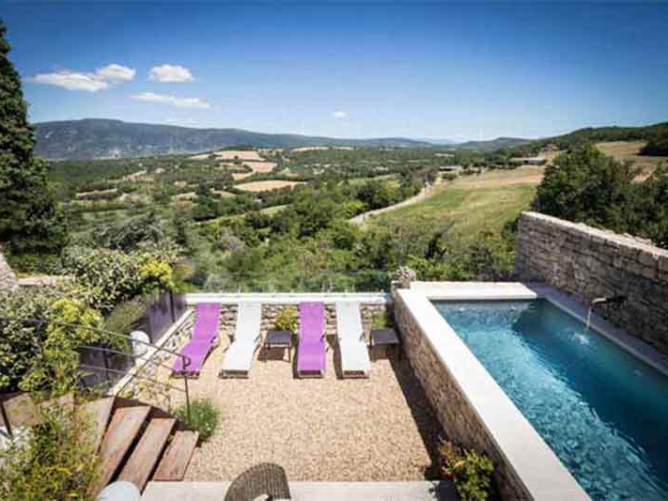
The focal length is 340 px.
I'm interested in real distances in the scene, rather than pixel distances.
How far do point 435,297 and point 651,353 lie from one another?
346 centimetres

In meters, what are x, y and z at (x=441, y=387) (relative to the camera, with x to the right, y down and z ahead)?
(1.47, 1.90, 4.82)

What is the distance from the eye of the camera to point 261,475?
334 cm

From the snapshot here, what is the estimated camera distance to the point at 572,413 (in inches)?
183

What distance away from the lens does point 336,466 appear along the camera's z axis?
4174 mm

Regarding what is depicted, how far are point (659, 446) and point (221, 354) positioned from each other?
6485 millimetres

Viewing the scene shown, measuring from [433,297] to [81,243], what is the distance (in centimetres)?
1113

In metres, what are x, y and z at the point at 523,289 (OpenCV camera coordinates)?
(4.37, 0.91, 8.14)

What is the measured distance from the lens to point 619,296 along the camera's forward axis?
253 inches

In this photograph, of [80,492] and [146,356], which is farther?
[146,356]

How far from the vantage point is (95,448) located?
9.53 ft

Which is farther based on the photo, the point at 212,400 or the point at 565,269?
the point at 565,269

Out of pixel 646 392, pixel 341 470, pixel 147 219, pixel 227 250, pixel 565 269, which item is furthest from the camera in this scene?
pixel 227 250

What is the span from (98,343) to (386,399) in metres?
4.36

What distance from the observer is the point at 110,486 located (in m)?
2.95

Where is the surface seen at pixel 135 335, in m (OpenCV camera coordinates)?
(-3.31, 1.41, 5.57)

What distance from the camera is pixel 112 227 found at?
11506 mm

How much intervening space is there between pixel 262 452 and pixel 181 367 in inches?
98.2

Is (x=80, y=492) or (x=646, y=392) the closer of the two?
(x=80, y=492)

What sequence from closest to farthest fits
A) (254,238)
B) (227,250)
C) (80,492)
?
1. (80,492)
2. (227,250)
3. (254,238)

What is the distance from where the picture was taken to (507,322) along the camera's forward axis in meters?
7.14

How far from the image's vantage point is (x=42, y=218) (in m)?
9.61

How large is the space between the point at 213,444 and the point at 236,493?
1.50 metres
